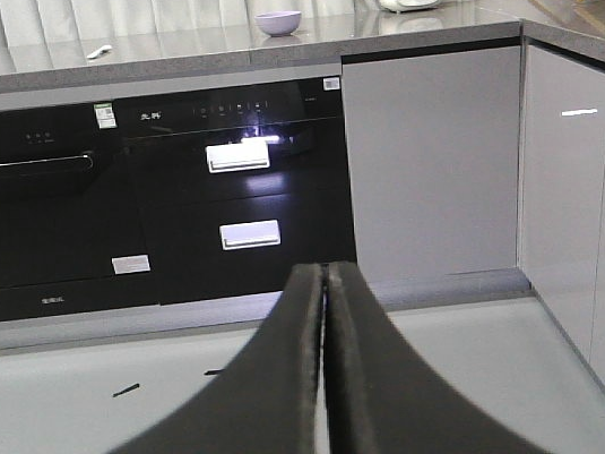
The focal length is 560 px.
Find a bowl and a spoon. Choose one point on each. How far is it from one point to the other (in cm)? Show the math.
Bowl: at (278, 22), depth: about 151.9 cm
Spoon: at (98, 51), depth: about 155.8 cm
Difference across the image: about 50.1 cm
Depth difference = 155.8 - 151.9 = 3.9 cm
Straight-line distance = sqrt(difference across the image^2 + depth difference^2) = sqrt(50.1^2 + 3.9^2) = 50.3 cm
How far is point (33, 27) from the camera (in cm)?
197.5
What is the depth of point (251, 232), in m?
1.585
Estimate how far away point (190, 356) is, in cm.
159.7
